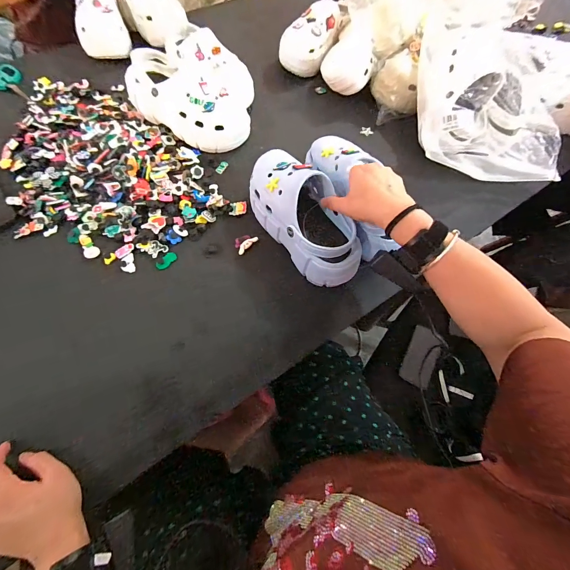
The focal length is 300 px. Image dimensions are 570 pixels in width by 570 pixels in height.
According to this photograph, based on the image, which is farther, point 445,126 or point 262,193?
point 445,126

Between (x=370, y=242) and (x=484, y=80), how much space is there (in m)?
0.388

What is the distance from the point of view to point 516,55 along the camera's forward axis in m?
0.658

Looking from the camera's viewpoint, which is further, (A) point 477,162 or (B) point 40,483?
(A) point 477,162

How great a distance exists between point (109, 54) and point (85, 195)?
0.427 m

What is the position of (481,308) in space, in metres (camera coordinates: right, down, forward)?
(0.235, 0.028, 0.356)

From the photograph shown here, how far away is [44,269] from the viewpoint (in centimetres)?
47.9

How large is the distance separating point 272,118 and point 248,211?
26.0 cm

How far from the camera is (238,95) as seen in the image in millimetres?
598

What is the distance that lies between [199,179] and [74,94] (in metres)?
0.386

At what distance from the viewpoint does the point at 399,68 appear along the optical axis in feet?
2.111

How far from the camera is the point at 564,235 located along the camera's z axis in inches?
41.68

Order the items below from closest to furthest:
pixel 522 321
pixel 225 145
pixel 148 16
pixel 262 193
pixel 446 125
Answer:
1. pixel 522 321
2. pixel 262 193
3. pixel 446 125
4. pixel 225 145
5. pixel 148 16

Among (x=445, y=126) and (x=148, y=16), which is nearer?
(x=445, y=126)

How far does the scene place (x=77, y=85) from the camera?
68.7 centimetres

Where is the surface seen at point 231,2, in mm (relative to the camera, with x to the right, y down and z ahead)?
(-199, -1055, 1117)

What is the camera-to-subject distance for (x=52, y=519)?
1.070 ft

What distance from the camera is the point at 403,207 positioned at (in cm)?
37.6

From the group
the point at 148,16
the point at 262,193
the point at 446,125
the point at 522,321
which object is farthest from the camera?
the point at 148,16

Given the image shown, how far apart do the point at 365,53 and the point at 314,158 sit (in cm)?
32.7

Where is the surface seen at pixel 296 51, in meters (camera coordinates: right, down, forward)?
(0.026, -0.549, 0.702)

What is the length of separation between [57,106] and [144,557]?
82.6 cm

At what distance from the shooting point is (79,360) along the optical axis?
0.423 metres
